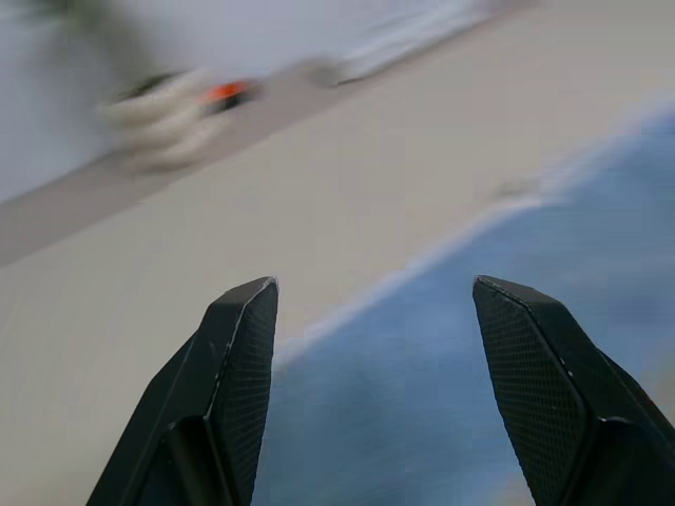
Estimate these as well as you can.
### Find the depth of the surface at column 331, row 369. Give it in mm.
Looks like 189 millimetres.

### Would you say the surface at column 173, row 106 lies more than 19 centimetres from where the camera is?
Yes.

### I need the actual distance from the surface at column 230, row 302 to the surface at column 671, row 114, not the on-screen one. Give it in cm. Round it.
~30 centimetres

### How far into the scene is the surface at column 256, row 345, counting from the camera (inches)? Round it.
That's 3 inches.

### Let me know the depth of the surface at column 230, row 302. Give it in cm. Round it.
I'd estimate 8 centimetres.

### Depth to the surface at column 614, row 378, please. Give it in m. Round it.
I'd estimate 0.06 metres.

